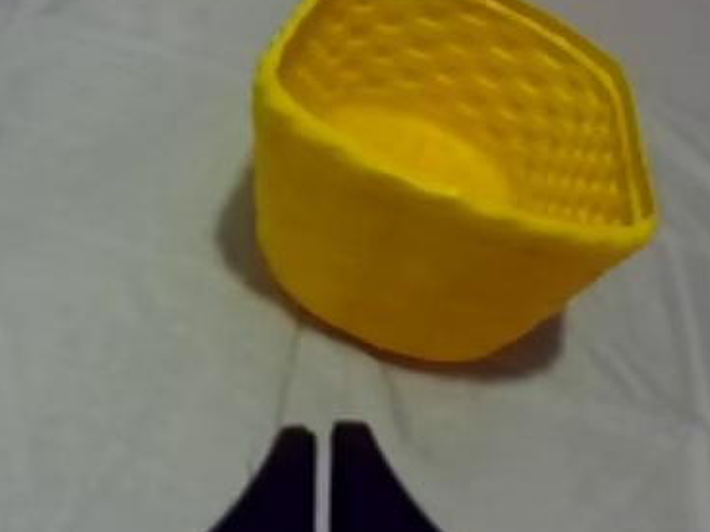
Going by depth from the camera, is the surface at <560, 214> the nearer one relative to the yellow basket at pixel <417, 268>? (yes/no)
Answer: No
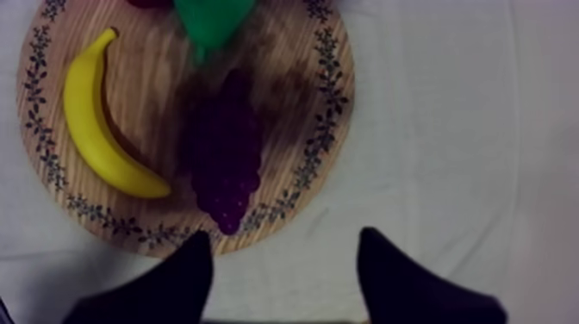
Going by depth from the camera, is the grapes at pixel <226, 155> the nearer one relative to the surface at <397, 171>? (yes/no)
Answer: Yes
